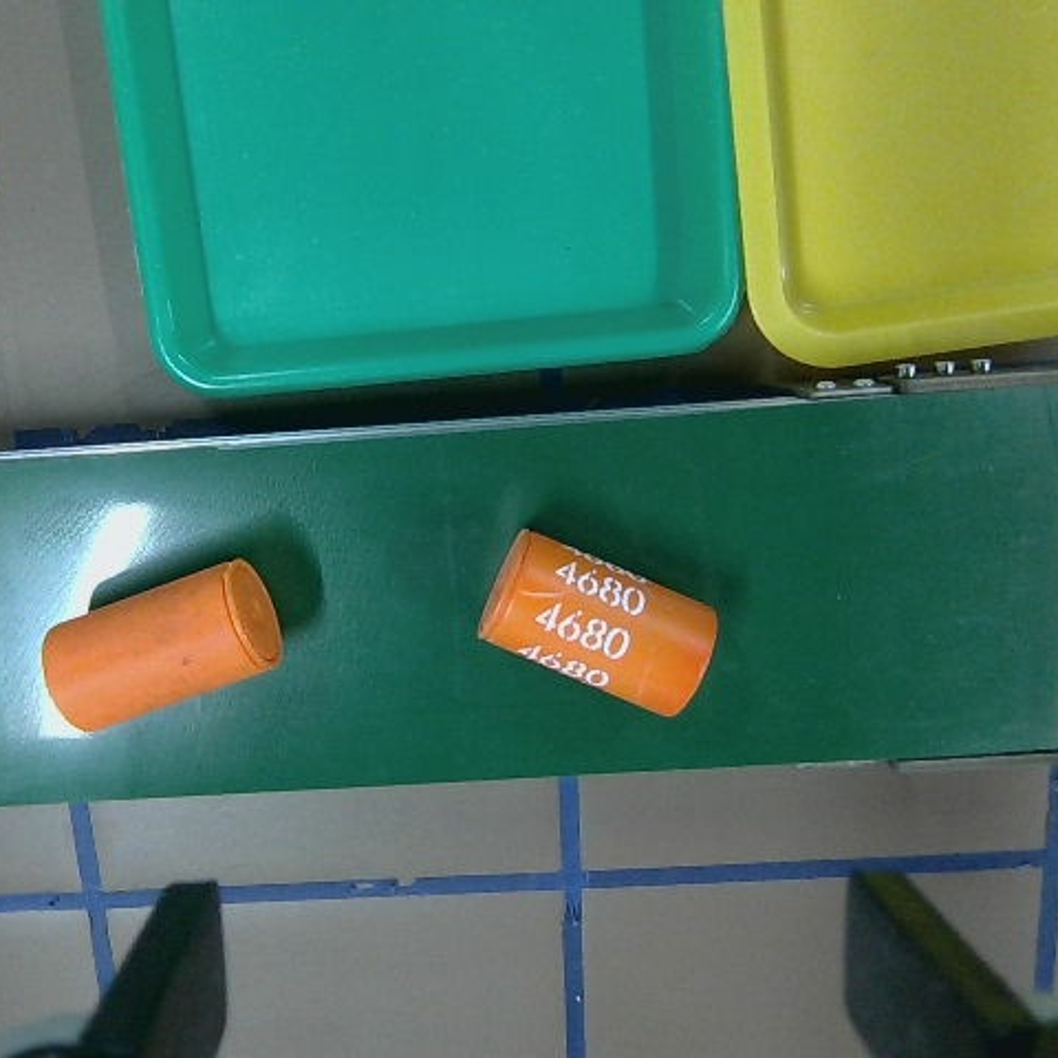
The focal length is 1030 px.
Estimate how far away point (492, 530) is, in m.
0.409
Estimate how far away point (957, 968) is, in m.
0.116
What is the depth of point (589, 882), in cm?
51.5
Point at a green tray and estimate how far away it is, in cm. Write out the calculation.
Position in the image: (411, 188)
Endpoints: (131, 201), (731, 155)
Span in pixels = √((731 - 131)² + (201 - 155)²) = 602 px
Actual span ≈ 24.8 cm
Depth = focal length × actual span / span in pixels = 1030 × 24.8 / 602 = 42.4 cm
